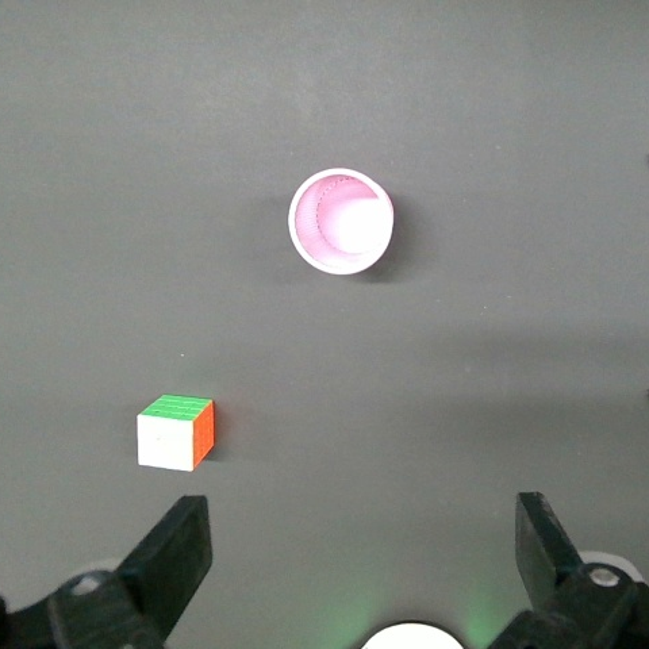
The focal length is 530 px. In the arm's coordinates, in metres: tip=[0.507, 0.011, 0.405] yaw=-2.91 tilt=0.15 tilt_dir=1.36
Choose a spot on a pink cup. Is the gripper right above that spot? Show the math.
Pink cup: pixel (341, 212)
Where the gripper would land: (413, 301)
Error right in the picture ≈ -0.072 m
Error up in the picture ≈ 0.095 m
Picture right, in the arm's axes = (cos(yaw), sin(yaw)) = (cos(-2.91), sin(-2.91)) = (-0.973, -0.230)
Picture up, in the arm's axes = (-sin(yaw), cos(yaw)) = (0.230, -0.973)
Move = error right × picture right + error up × picture up = -0.072 × (-0.973, -0.230) + 0.095 × (0.230, -0.973) = (0.092, -0.076) m
New position = tip + move = (0.507, 0.011) + (0.092, -0.076) = (0.599, -0.065) m
Length of the move = √(0.092² + (-0.076)²) = 0.119 m
Lined up (within 0.02 m)? 0.119 ≥ 0.02, so no
